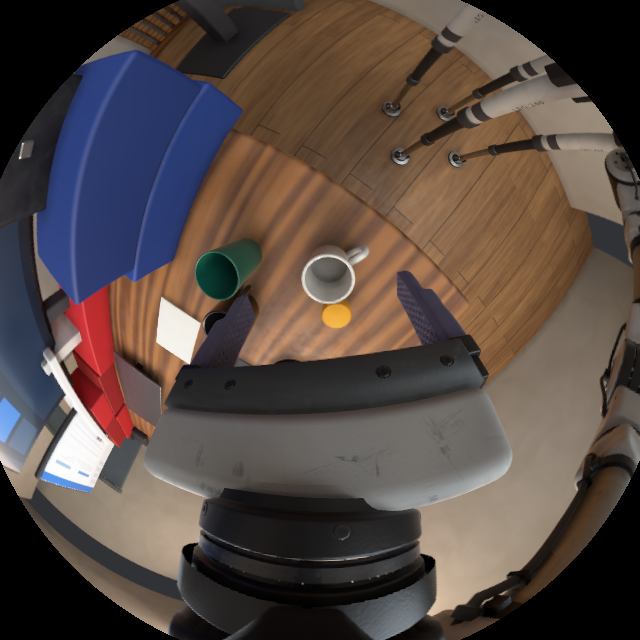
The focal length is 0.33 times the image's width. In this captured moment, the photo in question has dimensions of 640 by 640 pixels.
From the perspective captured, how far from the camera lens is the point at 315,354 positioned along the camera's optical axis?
48.4cm

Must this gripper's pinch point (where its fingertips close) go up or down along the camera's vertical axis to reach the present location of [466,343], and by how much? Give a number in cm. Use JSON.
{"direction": "down", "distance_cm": 2.8}

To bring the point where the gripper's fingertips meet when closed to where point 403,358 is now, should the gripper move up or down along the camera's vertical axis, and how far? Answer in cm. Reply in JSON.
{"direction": "down", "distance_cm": 3.0}

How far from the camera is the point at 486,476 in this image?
27 mm

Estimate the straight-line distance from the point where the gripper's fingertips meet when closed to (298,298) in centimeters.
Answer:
26.4

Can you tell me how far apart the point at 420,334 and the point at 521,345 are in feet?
7.357

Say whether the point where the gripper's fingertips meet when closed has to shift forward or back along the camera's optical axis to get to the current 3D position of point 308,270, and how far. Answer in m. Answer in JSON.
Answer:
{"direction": "forward", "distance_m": 0.192}

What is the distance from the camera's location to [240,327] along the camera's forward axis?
13.7 centimetres

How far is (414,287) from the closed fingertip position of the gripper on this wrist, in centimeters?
6.6

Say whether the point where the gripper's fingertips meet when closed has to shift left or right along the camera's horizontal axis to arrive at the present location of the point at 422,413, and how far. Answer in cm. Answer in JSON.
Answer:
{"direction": "right", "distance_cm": 2.4}

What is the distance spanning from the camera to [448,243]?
995mm

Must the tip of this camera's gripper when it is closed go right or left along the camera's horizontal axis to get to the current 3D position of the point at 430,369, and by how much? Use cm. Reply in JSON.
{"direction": "right", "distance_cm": 3.1}

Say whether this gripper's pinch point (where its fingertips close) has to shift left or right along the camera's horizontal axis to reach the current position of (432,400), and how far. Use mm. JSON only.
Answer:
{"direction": "right", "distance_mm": 28}

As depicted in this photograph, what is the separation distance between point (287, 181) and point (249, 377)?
1.119 ft

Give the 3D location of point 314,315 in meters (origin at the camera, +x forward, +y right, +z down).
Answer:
(0.429, -0.011, -0.009)

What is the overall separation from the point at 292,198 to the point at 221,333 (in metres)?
0.289

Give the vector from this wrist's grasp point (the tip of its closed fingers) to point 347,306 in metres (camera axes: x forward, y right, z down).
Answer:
(0.216, 0.047, -0.005)

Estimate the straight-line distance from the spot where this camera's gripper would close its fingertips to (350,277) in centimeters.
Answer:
18.3

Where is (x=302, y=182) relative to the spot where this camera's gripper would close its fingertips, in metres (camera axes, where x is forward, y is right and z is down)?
(0.145, -0.030, -0.209)

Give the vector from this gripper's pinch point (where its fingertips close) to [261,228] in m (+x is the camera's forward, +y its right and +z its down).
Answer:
(0.189, -0.105, -0.144)
